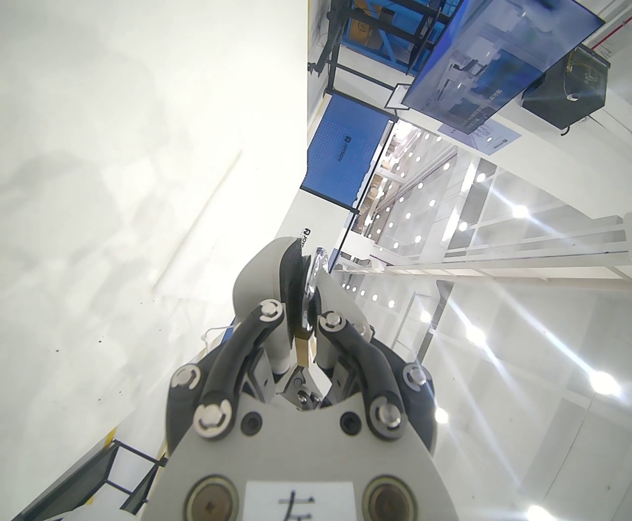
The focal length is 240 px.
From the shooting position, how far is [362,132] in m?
3.34

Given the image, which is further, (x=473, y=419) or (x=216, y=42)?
(x=473, y=419)

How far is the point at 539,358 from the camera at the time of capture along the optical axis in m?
3.60

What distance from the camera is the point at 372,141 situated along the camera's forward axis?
333.2 centimetres

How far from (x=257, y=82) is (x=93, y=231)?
21.8 cm

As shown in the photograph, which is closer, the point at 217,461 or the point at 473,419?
the point at 217,461

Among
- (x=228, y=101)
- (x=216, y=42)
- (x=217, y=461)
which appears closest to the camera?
(x=217, y=461)

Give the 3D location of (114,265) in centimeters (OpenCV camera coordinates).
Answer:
(-15.3, 0.4, 18.2)

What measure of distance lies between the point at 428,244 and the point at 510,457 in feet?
13.63

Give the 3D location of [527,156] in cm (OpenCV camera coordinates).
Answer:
(290.4, -137.5, 291.4)

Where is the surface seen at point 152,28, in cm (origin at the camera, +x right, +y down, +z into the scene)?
(-8.6, -12.9, 11.9)

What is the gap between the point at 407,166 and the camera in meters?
5.75

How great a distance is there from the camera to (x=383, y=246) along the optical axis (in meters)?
6.60

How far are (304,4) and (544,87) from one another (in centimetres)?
357.4

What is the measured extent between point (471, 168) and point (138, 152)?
6.00 meters

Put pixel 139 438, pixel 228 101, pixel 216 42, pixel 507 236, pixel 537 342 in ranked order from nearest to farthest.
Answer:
pixel 216 42 < pixel 228 101 < pixel 139 438 < pixel 537 342 < pixel 507 236

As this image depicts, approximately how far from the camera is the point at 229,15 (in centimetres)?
16.4

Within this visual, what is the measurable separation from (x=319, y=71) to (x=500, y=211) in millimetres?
4201

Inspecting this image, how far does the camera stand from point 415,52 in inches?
71.61

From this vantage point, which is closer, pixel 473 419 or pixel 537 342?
pixel 537 342

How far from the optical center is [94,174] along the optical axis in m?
0.13

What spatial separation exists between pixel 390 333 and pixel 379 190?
3955 millimetres

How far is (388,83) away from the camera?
2.88 meters
